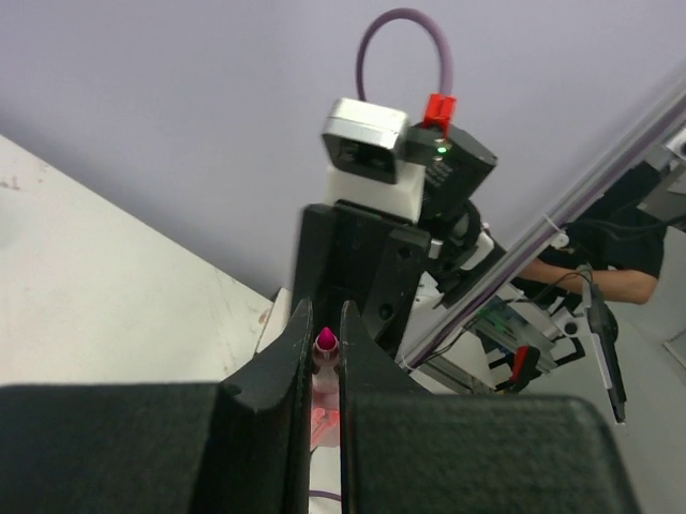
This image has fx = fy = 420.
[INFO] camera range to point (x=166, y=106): 27.1 in
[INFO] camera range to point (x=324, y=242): 9.4 in
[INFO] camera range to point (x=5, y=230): 21.9 in
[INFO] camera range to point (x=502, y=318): 58.1 in
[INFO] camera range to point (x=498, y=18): 23.4 in
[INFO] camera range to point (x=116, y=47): 25.7 in
